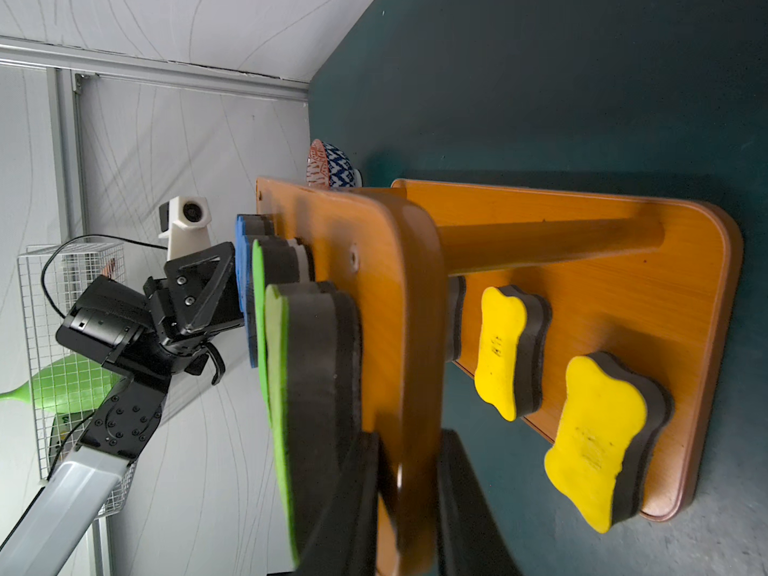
Based on the photo, the length of the yellow eraser @ <615, 417> is estimated at 2.5 inches.
The scene depth at the yellow eraser @ <615, 417> is 6.0 inches.
